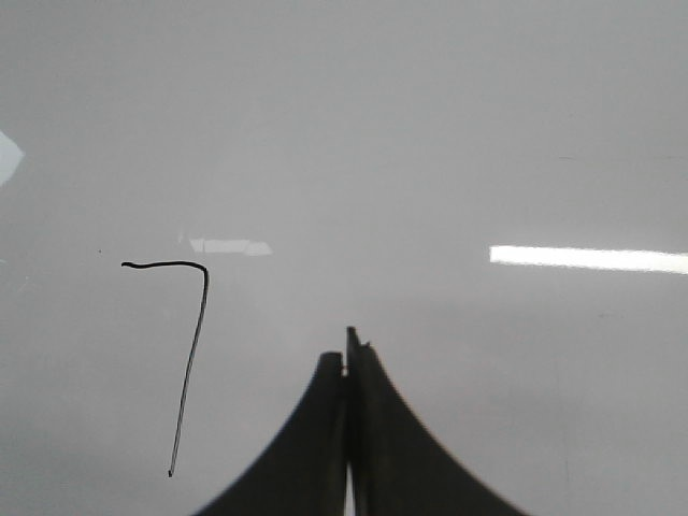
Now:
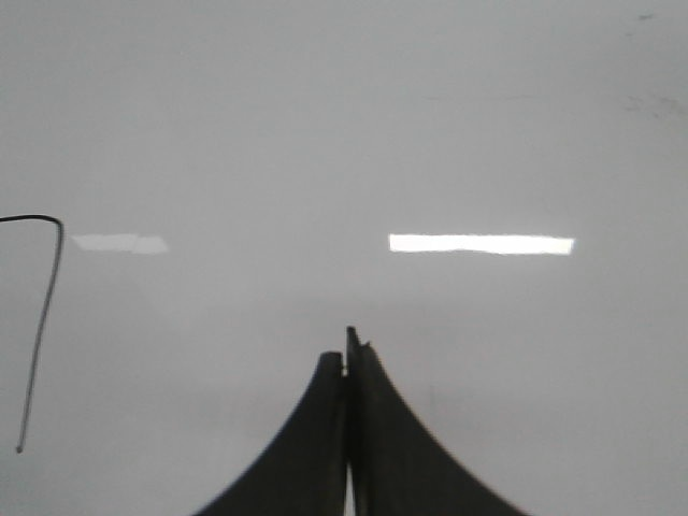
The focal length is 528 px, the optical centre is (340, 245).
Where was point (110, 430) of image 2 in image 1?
[245, 465]
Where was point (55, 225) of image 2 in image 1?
[202, 270]
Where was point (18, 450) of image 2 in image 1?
[170, 474]
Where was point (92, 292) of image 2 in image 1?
[233, 335]
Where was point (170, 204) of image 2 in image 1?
[303, 257]
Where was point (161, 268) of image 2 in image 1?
[294, 316]
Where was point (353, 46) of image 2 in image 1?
[484, 106]
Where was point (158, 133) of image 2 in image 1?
[294, 189]
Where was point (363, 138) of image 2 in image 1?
[494, 198]
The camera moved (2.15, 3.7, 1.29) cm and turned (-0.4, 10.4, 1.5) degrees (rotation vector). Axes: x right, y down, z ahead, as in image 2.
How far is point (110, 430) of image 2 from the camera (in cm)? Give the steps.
Same point in image 1: (245, 465)
Lens distortion: small
With the camera's turn undone = (245, 465) rotated by (0.4, -10.4, -1.5) degrees = (148, 475)
Shift in y = 475 - 430 = 45 px
Pixels from centre = 475 - 245 = 230 px
Depth = (focal length * move down - pixels from centre * move ahead) / shift = (528 * 3.7 - 230 * 1.29) / 45 = (1953.6 - 296.7) / 45 = 1656.9 / 45 = 36.8 cm
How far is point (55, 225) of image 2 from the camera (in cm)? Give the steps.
Same point in image 1: (202, 270)
Lens distortion: small
With the camera's turn undone = (202, 270) rotated by (0.4, -10.4, -1.5) degrees = (94, 273)
Shift in y = 273 - 225 = 48 px
Pixels from centre = 273 - 245 = 28 px
Depth = (focal length * move down - pixels from centre * move ahead) / shift = (528 * 3.7 - 28 * 1.29) / 48 = (1953.6 - 36.12) / 48 = 1917.48 / 48 = 39.9 cm
